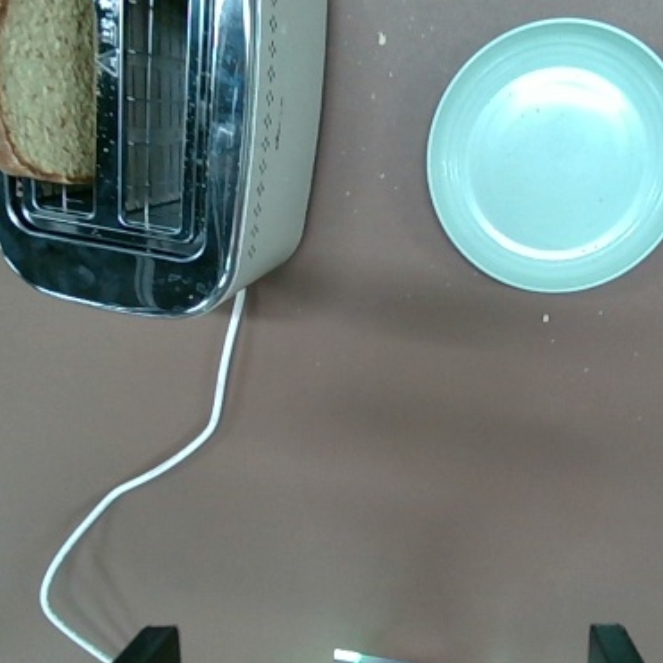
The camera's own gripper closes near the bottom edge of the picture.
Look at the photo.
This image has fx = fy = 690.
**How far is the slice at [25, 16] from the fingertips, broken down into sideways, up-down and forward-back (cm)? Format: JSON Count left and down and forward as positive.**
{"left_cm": 19.1, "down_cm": -22.5, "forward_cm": 19.6}

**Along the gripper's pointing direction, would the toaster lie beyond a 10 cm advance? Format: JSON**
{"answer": true}

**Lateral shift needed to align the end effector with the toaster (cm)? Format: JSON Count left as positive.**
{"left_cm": 10.7}

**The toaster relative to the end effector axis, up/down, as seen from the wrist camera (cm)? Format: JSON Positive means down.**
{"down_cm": -22.8}

